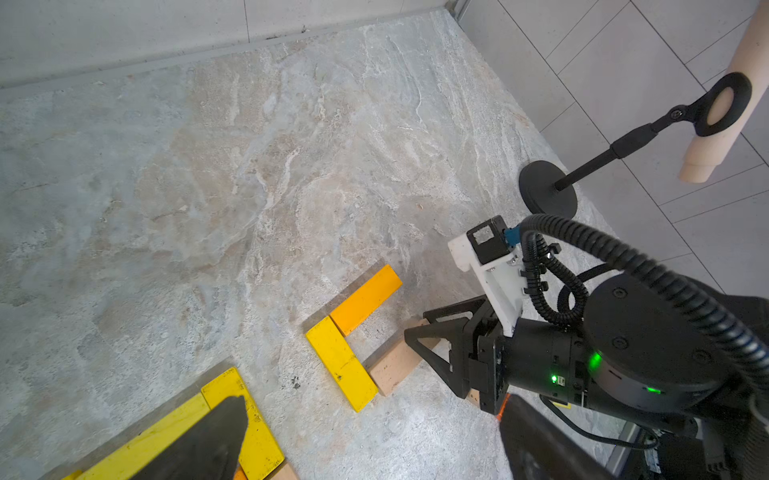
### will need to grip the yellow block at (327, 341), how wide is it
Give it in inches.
1.1 in.

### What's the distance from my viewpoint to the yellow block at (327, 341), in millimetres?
272 mm.

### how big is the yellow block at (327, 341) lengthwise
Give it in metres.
0.089 m.

